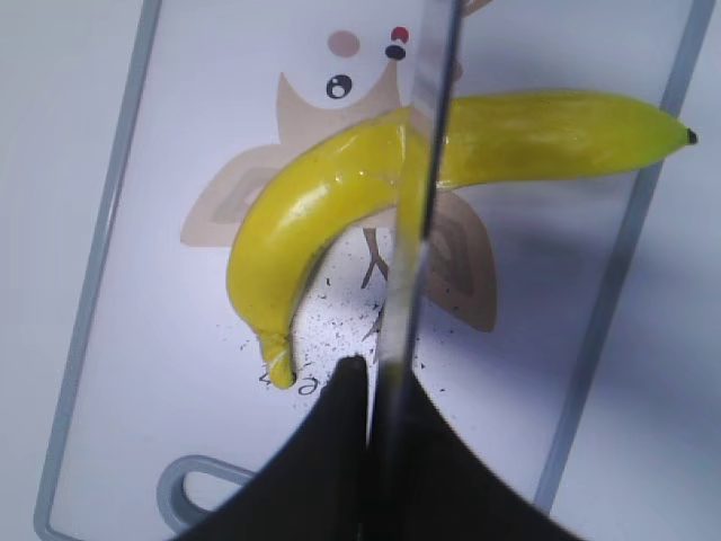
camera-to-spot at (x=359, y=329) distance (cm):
22.8
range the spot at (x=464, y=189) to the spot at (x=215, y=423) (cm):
14.4
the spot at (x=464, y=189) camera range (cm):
22.0
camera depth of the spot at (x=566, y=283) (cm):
21.9
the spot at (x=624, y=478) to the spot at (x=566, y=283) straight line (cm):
8.3
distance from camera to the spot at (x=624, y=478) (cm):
22.6
